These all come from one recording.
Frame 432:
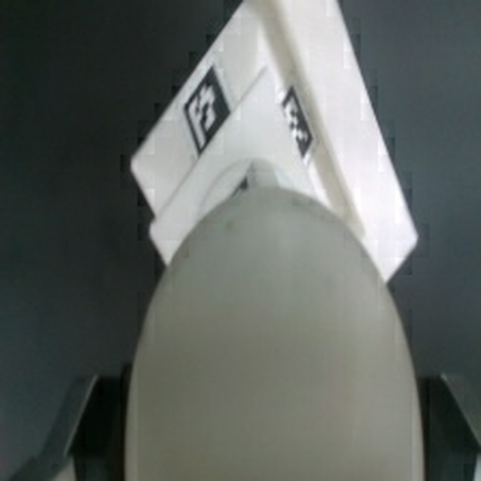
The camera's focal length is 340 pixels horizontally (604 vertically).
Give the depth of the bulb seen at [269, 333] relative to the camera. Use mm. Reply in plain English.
That's 68 millimeters.
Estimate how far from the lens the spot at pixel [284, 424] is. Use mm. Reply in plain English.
That's 66 millimeters.
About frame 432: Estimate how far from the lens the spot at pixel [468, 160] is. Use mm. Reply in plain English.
Approximately 198 millimeters.
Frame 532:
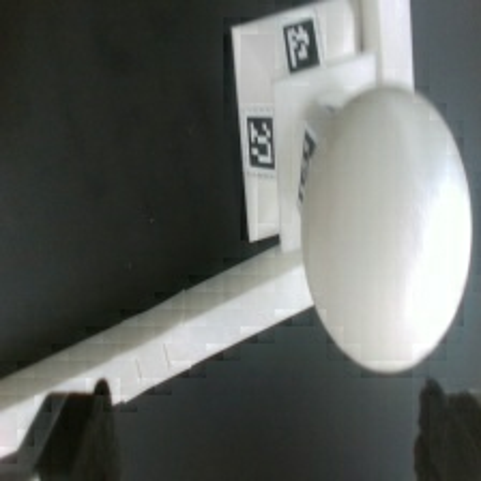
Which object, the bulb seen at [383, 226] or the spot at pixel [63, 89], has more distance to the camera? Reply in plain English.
the spot at pixel [63, 89]
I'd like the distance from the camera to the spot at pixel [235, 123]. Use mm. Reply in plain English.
245 millimeters, roughly.
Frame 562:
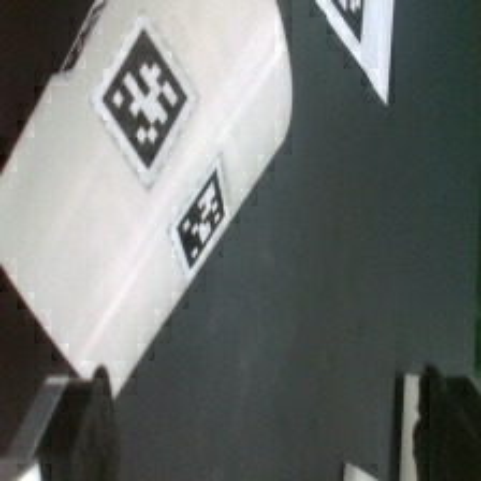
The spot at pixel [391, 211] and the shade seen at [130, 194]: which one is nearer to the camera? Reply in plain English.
The shade seen at [130, 194] is closer.
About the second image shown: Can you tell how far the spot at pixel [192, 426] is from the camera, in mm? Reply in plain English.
I'd say 293 millimeters.
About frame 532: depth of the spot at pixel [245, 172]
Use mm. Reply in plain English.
About 246 millimeters from the camera.
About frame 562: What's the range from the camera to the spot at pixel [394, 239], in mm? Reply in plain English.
Close to 346 millimeters.
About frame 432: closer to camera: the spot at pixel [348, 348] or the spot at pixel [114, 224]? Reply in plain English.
The spot at pixel [348, 348], it seems.
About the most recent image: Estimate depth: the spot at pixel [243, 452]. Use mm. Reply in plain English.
The depth is 221 millimeters.
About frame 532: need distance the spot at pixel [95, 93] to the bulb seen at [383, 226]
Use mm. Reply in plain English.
I'd say 194 millimeters.
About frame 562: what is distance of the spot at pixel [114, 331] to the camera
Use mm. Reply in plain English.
Around 118 millimeters.
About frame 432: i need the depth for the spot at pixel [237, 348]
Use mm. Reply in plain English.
It's about 68 millimeters away.
